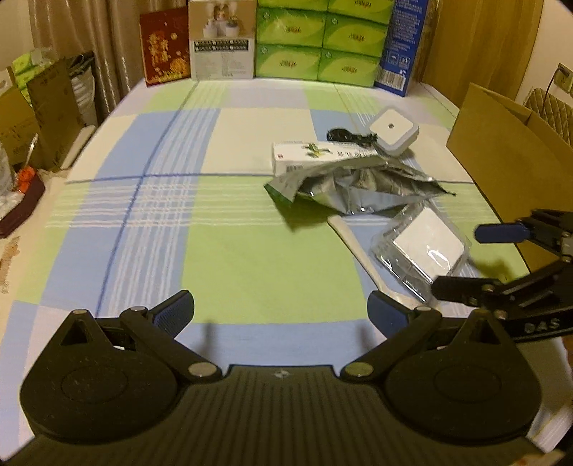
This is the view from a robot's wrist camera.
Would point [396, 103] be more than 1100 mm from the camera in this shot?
No.

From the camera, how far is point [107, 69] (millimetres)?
The depth is 1011 mm.

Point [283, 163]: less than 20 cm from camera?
No.

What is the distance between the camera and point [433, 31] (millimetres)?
497 mm.

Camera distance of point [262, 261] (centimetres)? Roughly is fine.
22 cm, roughly.

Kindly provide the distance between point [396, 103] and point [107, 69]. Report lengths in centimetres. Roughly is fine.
It comes to 141 cm.

